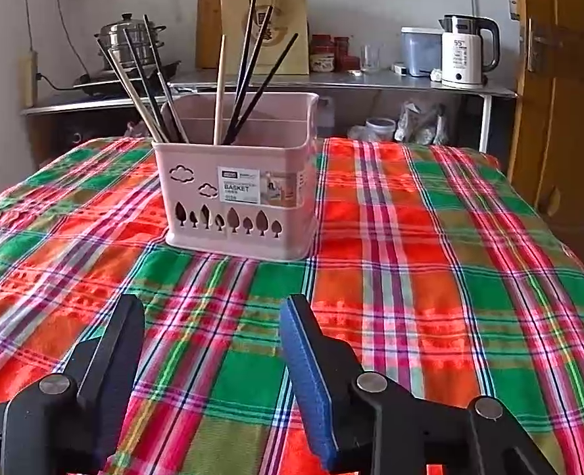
Tell me the distance from the viewpoint to the spot at (373,299).
=> Roughly 33.0 cm.
Tell me the distance from the viewpoint to the plaid tabletop at (442,290).
=> Roughly 33.5 cm.
Tell me the distance from the viewpoint to the spot at (350,93).
=> Roughly 161.4 cm.
Tell me the distance from the viewpoint to the spot at (94,24).
=> Roughly 155.2 cm.
Tell me the distance from the viewpoint to the spot at (17,425).
=> Roughly 5.6 cm.
Tell me the distance from the viewpoint to the spot at (267,270).
=> Roughly 36.6 cm.
